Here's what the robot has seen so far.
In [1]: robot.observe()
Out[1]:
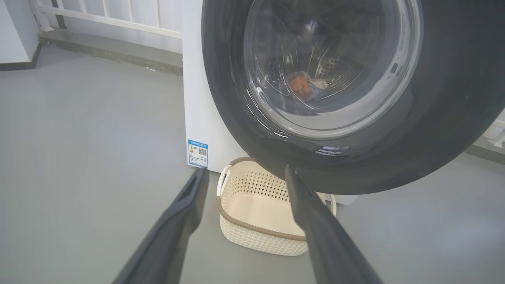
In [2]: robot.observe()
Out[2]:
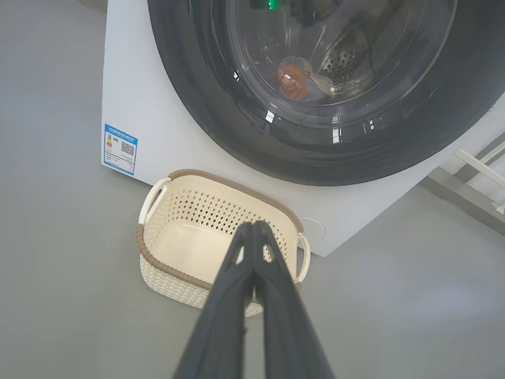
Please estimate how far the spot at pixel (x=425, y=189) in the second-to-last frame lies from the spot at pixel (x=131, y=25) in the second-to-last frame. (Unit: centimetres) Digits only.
172.5
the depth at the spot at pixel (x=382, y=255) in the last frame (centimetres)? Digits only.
77.1
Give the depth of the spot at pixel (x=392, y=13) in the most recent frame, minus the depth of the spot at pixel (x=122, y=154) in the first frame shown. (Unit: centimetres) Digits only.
-32.8
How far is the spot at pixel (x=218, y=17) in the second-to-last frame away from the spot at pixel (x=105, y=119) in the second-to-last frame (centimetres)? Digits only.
66.9
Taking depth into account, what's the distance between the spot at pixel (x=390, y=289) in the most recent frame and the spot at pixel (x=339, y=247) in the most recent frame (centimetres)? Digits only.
17.9
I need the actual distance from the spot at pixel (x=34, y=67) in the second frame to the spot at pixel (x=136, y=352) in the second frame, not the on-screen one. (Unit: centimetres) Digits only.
72.4
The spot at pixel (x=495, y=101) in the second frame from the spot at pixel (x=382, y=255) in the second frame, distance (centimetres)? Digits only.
57.5
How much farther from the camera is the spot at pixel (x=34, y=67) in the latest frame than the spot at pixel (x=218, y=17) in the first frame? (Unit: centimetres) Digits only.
28.2
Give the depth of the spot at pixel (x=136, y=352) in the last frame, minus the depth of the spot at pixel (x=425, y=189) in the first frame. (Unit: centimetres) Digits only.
-41.7
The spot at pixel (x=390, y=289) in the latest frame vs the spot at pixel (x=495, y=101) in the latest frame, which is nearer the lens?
spot at pixel (x=495, y=101) in the latest frame
